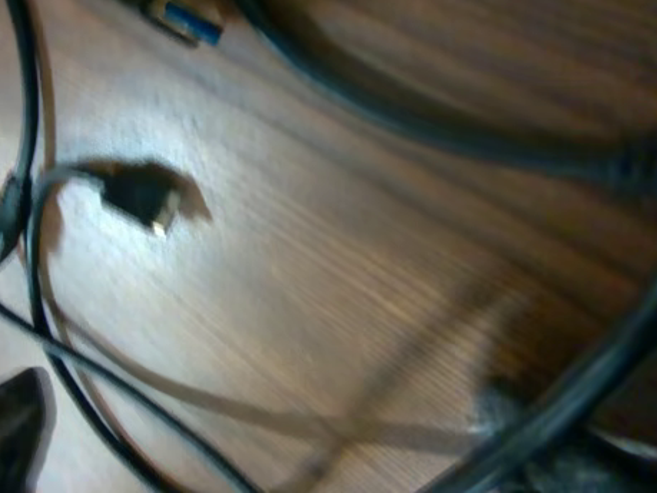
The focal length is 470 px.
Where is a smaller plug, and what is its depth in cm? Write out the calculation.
Pixel: (139, 191)
Edges: (129, 216), (158, 166)
Size in pixels = √((158 - 129)² + (216 - 166)²) = 58 px
Physical size ≈ 1.8 cm
Depth = focal length · physical size / size in pixels = 470 · 1.8 / 58 = 14.6 cm
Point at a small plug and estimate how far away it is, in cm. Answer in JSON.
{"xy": [6, 222], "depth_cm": 20.0}
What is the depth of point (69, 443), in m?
0.244
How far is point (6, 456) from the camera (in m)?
0.083
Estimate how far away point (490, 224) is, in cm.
9.4
